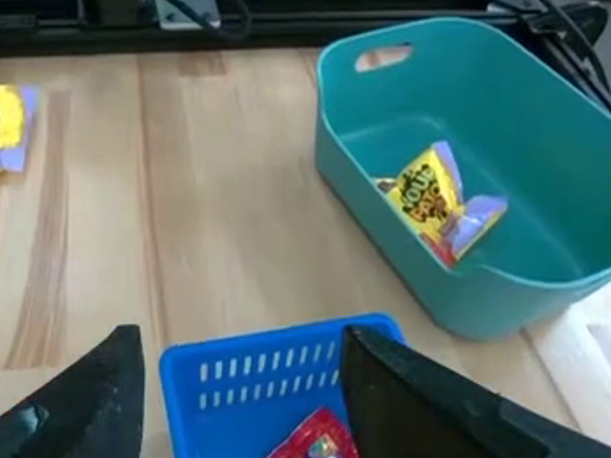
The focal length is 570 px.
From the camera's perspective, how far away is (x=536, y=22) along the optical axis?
0.548m

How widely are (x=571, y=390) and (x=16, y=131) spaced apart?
0.384 m

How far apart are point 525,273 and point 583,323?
1.68 inches

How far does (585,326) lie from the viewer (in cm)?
37.5

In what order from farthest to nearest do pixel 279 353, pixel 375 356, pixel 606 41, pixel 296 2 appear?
pixel 606 41
pixel 296 2
pixel 279 353
pixel 375 356

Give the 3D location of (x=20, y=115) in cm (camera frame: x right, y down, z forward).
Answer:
(-20.4, -8.3, 38.8)

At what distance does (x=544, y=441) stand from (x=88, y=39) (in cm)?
46.6

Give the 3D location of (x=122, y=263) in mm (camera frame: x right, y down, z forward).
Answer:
(-111, 21, 337)

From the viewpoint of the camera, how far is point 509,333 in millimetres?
361

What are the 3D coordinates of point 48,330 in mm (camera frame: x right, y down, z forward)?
(-143, 56, 299)

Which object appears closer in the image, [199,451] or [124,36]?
[199,451]

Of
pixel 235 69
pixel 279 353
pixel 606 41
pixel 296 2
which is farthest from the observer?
pixel 606 41

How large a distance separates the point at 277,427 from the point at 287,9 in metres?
0.374

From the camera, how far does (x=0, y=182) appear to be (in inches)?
14.04

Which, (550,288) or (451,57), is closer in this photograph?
(550,288)

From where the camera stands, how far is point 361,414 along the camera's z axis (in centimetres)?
9.8

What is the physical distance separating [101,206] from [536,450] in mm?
336

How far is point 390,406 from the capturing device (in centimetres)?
8.8

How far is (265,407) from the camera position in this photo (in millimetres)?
294

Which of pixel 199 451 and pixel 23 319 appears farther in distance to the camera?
pixel 23 319

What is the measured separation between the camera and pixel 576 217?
15.72 inches

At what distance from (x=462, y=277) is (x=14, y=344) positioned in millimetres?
238

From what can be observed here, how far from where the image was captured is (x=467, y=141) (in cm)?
45.3
